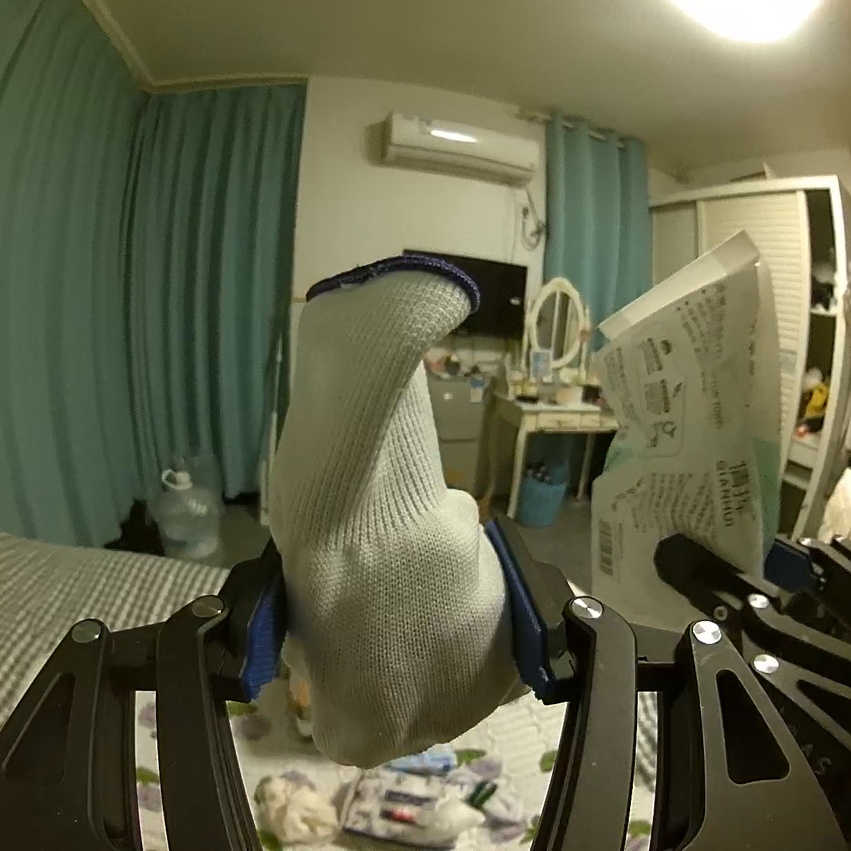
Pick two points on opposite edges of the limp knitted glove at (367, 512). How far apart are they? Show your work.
Real size ~ 5.2 cm
Edge pixels: (270, 525), (472, 499)
Apparent size = sqrt((472 - 270)**2 + (525 - 499)**2) = 204 px
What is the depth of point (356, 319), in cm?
9.3
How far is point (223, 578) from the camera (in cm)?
61.9
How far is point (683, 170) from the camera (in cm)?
227.6
